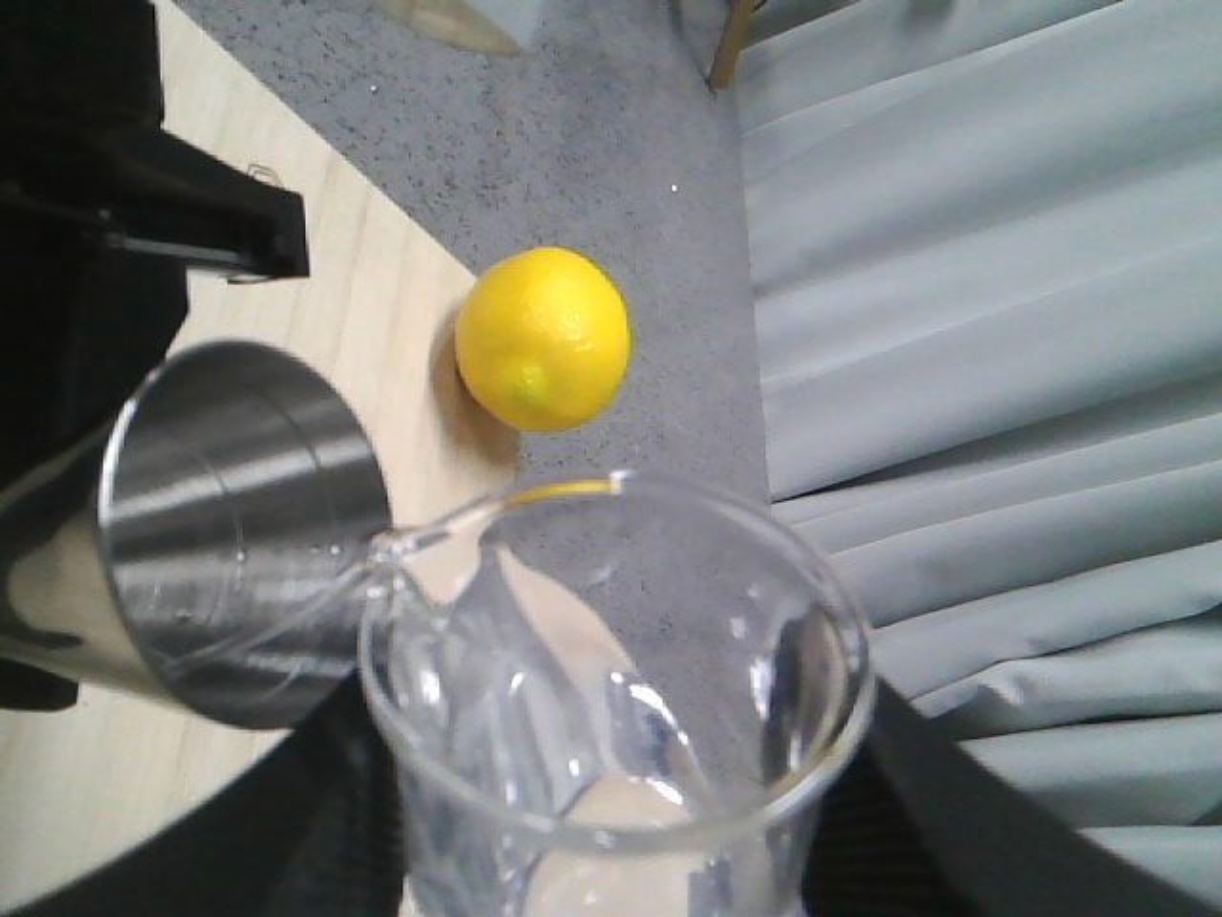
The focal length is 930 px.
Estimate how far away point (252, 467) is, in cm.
12.4
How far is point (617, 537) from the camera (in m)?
0.12
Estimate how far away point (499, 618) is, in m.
0.11
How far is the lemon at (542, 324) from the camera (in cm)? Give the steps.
Actual span ≈ 6.8 cm
Edge pixels: (542, 249), (542, 430)
Span in the image = 430 - 249 = 181 px
Depth = focal length × actual span / span in the image = 930 × 6.8 / 181 = 34.9 cm
